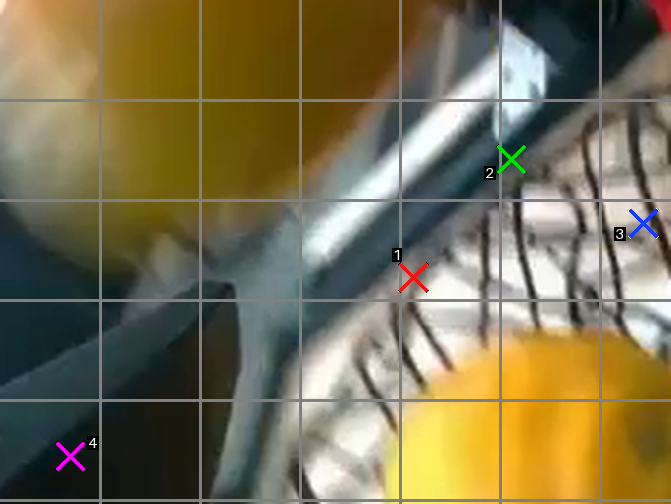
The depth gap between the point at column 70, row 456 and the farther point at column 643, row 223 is 416 millimetres.
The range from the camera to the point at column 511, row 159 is 643 millimetres.
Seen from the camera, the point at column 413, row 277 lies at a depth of 713 millimetres.
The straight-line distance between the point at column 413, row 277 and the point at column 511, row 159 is 126 millimetres.
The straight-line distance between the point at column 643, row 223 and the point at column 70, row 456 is 457 millimetres.
